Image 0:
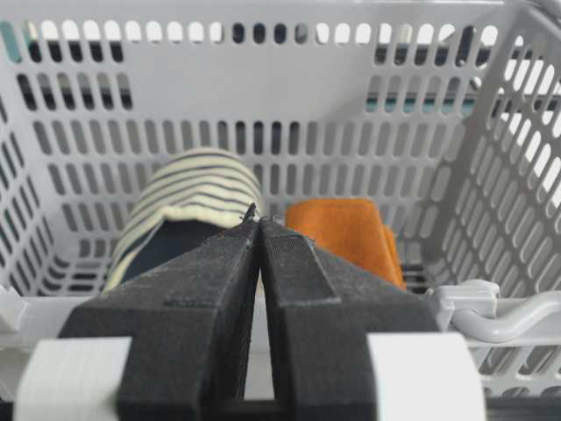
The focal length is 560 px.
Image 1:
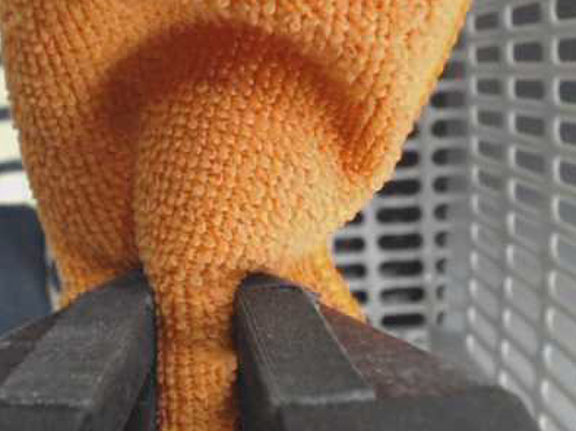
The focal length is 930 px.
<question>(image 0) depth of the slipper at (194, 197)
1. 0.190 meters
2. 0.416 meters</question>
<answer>2. 0.416 meters</answer>
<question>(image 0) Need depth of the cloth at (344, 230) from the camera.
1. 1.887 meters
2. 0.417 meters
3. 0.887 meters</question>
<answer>2. 0.417 meters</answer>
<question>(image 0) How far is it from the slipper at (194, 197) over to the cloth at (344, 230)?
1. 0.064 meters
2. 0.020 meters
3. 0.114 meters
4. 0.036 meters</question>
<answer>3. 0.114 meters</answer>
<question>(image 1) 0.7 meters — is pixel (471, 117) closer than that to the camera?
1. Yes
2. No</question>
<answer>1. Yes</answer>
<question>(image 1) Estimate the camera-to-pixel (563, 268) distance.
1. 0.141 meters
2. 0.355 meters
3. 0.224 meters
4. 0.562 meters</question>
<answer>2. 0.355 meters</answer>
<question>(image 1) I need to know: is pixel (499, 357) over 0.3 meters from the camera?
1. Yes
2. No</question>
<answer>1. Yes</answer>
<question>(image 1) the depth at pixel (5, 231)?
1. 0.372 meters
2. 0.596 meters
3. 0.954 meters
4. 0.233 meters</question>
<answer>1. 0.372 meters</answer>
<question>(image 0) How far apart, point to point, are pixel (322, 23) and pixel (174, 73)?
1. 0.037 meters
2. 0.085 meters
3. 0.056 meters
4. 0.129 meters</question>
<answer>4. 0.129 meters</answer>
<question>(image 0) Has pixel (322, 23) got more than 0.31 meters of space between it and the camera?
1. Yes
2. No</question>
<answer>1. Yes</answer>
